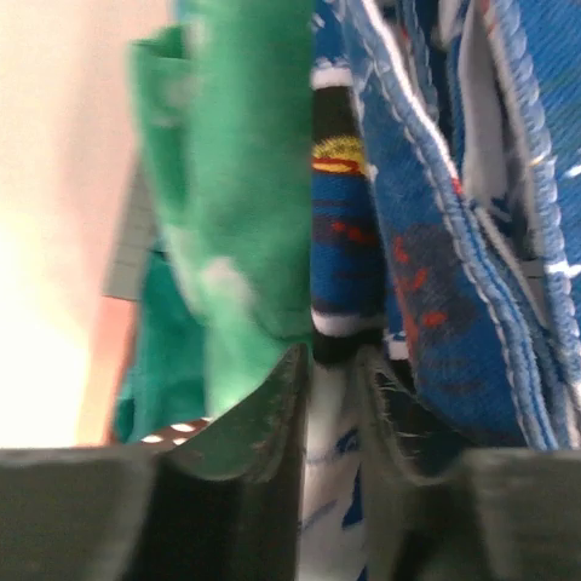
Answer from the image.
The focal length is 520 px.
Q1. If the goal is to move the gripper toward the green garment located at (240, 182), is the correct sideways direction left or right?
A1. left

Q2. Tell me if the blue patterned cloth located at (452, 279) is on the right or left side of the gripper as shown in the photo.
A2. right

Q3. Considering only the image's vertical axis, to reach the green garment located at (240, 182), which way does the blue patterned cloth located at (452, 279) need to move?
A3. up

